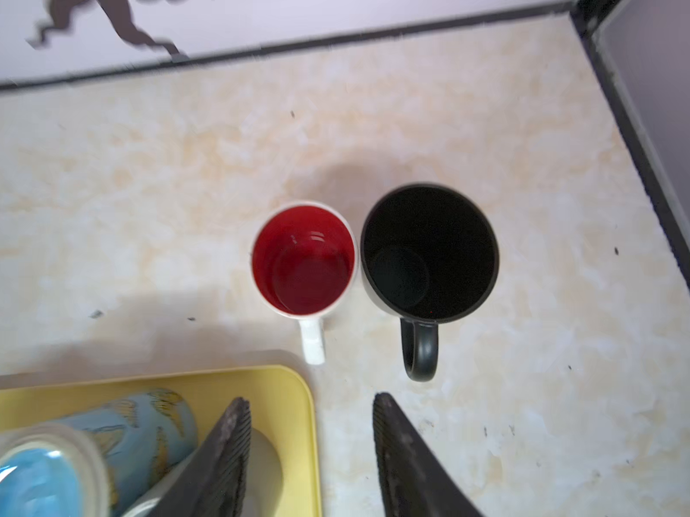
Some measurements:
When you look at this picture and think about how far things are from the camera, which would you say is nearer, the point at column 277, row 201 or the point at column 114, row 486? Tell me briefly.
Looks like the point at column 114, row 486.
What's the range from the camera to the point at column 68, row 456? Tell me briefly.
Estimated at 14.4cm.
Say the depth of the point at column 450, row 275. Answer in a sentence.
The camera is 25.0cm from the point at column 450, row 275.
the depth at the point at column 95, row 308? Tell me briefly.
About 27.4cm from the camera.
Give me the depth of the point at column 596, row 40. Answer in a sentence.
That's 42.0cm.
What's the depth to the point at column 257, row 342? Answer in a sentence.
I'd estimate 27.6cm.
